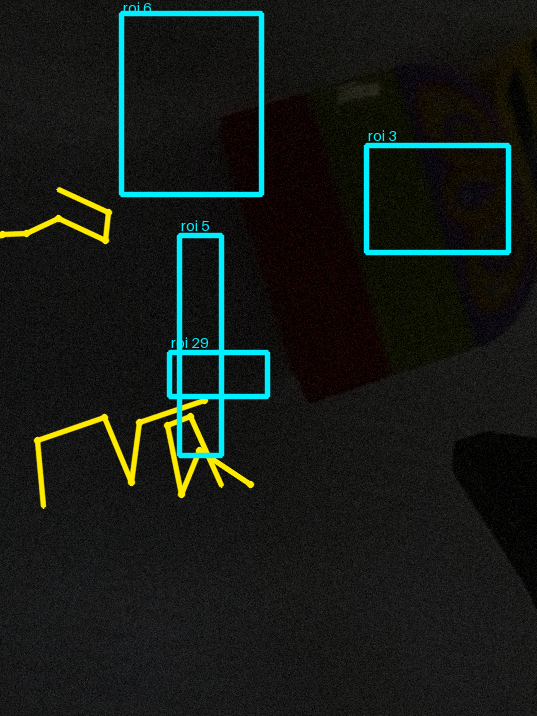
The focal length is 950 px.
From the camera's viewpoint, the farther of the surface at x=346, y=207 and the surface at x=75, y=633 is the surface at x=75, y=633.
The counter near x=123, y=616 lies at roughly 234 millimeters from the camera.
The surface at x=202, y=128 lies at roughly 222 millimeters from the camera.
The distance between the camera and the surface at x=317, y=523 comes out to 240 millimeters.
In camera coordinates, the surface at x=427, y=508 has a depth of 246 millimeters.
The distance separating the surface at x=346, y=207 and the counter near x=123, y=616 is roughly 109 millimeters.
